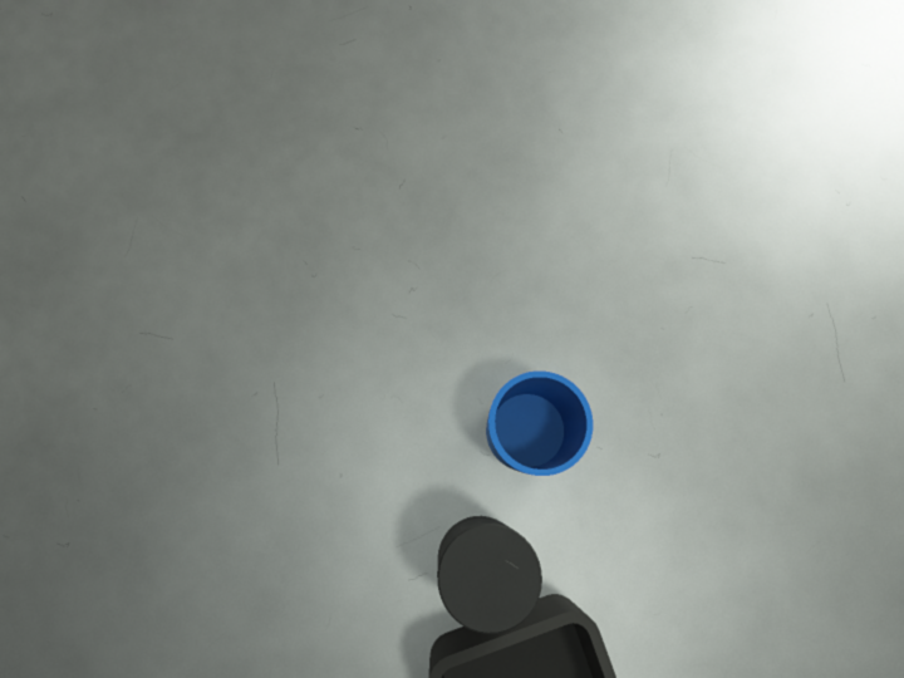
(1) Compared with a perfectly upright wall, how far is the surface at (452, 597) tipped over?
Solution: 90°.
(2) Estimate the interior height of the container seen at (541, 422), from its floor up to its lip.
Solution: 45 millimetres.
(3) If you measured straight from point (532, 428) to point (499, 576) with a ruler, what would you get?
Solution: 90 millimetres.
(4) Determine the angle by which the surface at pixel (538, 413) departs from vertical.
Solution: 90°.
